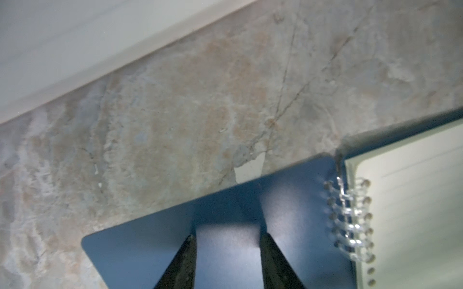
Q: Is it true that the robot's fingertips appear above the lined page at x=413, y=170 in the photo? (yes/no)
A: no
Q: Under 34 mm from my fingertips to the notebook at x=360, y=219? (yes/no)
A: no
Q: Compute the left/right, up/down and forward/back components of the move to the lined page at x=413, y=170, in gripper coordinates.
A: 104 mm right / 36 mm up / 13 mm forward
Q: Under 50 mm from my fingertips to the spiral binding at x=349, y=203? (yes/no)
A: no
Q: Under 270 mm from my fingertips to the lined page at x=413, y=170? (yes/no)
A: yes
